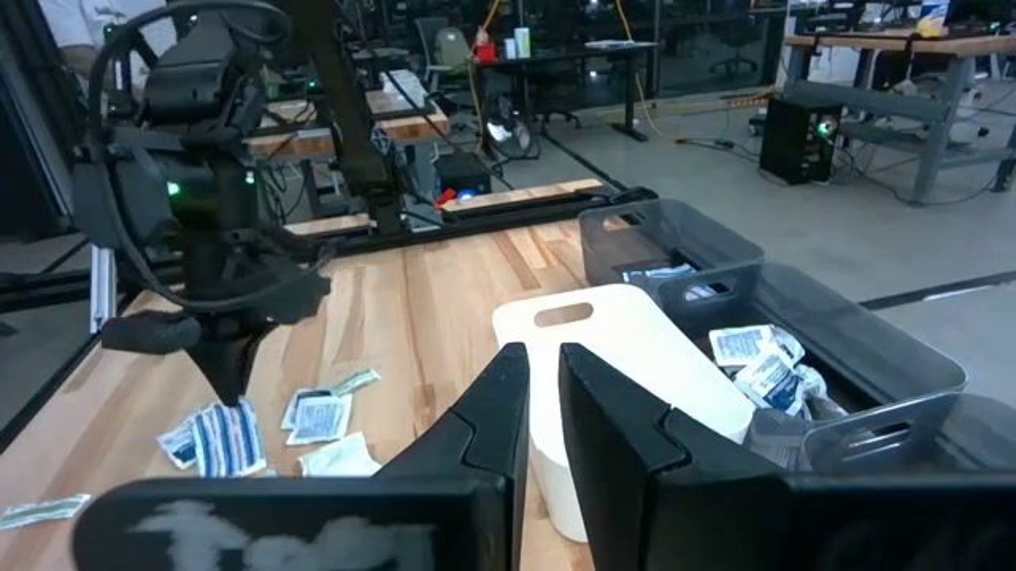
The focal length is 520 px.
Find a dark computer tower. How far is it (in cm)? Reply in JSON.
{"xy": [796, 157], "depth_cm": 302.1}
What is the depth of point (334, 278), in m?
0.713
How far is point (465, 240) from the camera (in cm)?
79.4
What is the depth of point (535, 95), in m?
4.235
